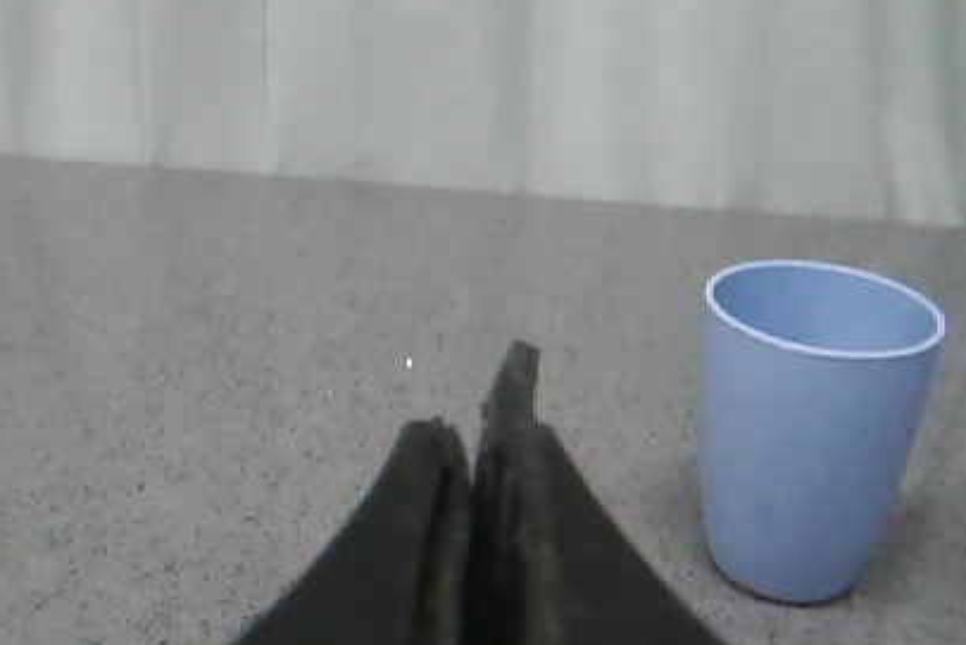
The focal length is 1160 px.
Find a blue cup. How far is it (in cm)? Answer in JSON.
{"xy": [812, 486], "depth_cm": 38.3}
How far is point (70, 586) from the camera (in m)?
0.404
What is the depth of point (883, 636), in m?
0.399
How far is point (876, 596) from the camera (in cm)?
41.9
